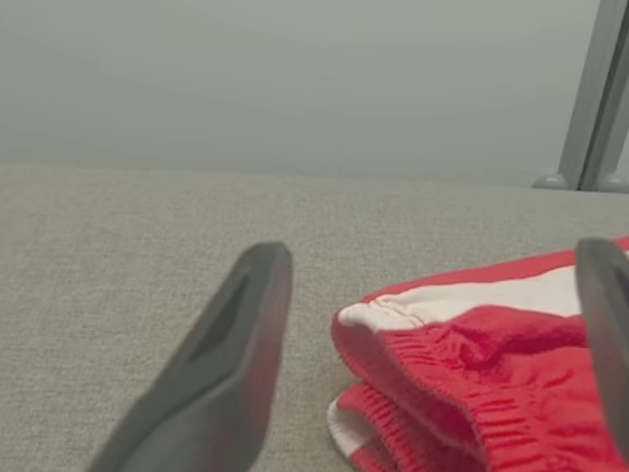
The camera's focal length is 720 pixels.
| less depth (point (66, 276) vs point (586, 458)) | point (586, 458) |
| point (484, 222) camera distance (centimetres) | 37.9 |
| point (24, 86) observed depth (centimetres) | 65.4 |
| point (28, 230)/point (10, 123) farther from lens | point (10, 123) |
